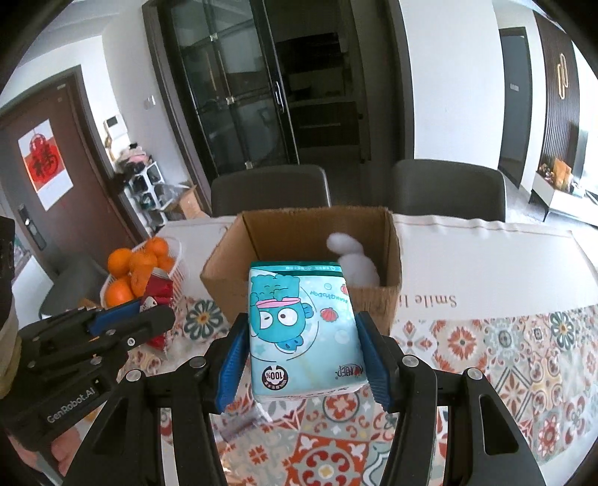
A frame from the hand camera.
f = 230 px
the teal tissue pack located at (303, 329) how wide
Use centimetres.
Approximately 4.9 cm.

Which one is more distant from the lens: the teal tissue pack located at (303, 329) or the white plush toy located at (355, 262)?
The white plush toy.

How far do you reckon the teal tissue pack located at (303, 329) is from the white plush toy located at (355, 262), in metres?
Approximately 0.237 m.

